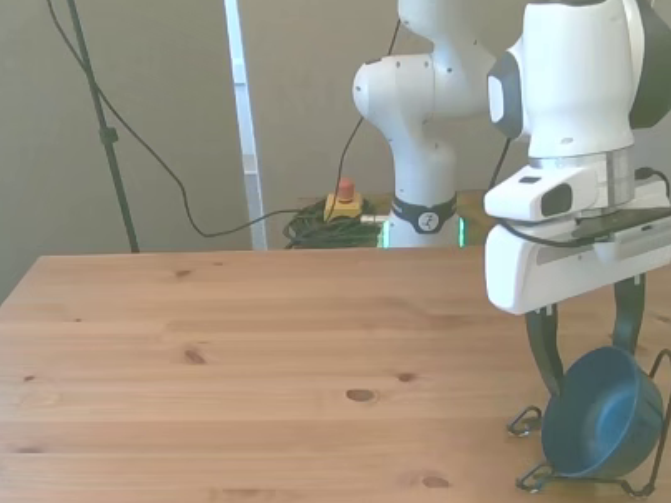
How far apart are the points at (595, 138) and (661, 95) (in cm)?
12.6
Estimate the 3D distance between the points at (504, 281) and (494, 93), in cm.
19.0
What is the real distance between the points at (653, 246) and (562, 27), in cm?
22.4
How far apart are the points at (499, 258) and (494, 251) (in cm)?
0.9
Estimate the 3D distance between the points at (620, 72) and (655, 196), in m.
0.134
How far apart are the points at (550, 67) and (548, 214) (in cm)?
11.8
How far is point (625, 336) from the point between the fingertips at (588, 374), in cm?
5.1
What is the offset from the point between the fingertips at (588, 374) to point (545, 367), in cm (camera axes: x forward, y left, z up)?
-2.4, 5.0, 0.9
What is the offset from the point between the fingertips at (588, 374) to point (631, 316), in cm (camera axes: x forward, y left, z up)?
-0.8, -3.8, 5.7
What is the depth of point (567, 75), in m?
0.520
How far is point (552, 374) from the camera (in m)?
0.604
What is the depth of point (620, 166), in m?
0.539
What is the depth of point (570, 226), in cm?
55.7
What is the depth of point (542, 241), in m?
0.558
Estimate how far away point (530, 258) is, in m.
0.553
